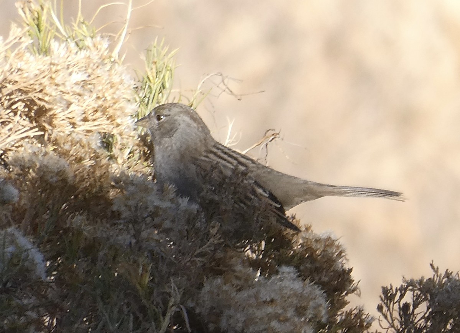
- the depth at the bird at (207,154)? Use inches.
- ~16.6 inches
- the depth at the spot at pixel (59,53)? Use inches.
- ~12.9 inches
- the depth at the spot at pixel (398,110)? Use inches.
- ~20.8 inches
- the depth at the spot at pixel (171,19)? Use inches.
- ~20.9 inches
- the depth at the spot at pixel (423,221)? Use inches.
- ~20.5 inches
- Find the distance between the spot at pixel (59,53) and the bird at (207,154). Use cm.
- ~12.3 centimeters
